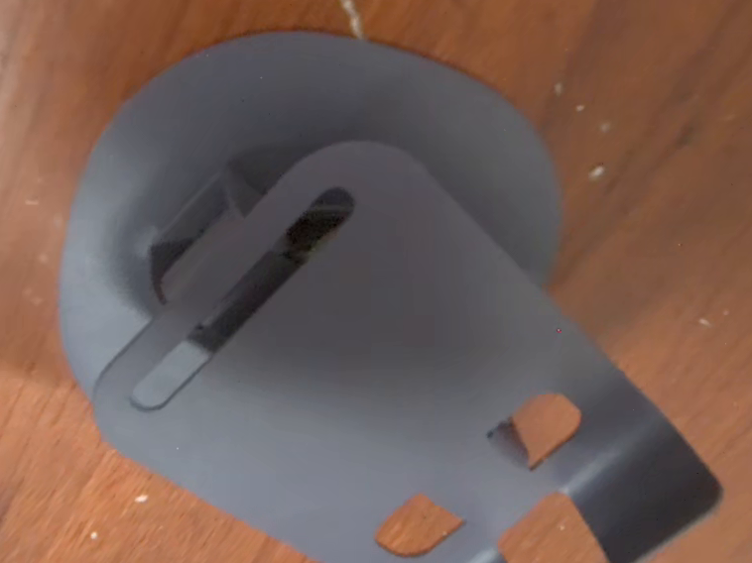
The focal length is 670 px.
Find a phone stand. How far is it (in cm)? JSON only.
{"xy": [368, 349], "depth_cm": 9.6}
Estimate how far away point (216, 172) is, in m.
0.100
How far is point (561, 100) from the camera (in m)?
0.105
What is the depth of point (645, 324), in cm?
13.2
